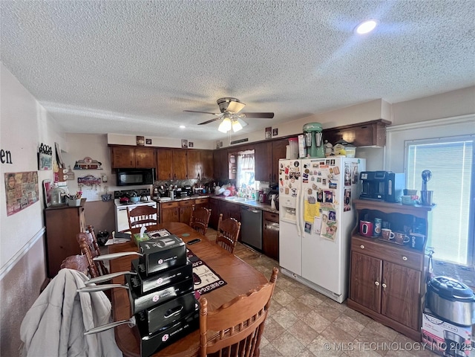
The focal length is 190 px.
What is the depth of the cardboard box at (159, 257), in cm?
96.1
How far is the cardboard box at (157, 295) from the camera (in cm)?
90.0
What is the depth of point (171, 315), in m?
0.879
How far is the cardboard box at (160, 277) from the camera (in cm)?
93.2
